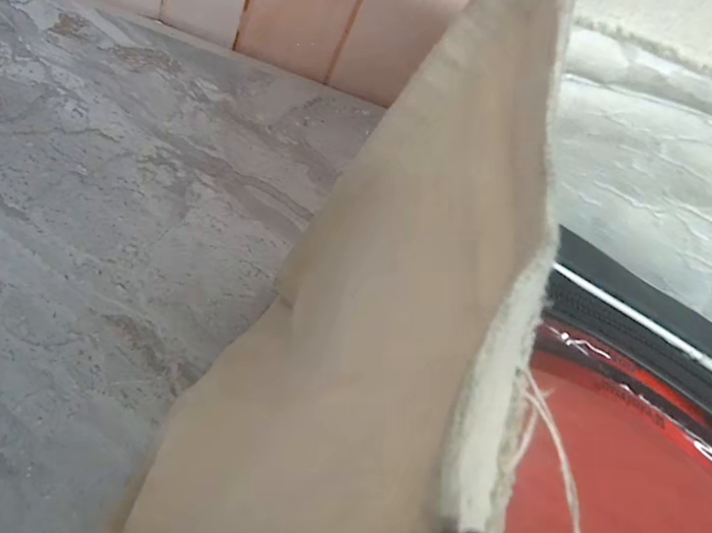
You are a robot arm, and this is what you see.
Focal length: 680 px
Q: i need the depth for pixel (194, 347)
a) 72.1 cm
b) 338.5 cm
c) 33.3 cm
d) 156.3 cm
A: c)
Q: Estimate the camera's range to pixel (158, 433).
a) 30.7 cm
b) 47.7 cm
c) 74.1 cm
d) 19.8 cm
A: a)
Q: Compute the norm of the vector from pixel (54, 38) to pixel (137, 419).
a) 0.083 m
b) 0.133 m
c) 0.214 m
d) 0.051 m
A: c)
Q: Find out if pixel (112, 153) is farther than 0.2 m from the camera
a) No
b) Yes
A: b)
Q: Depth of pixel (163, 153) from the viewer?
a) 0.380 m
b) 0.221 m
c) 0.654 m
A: a)
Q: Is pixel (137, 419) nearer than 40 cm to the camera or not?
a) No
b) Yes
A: b)
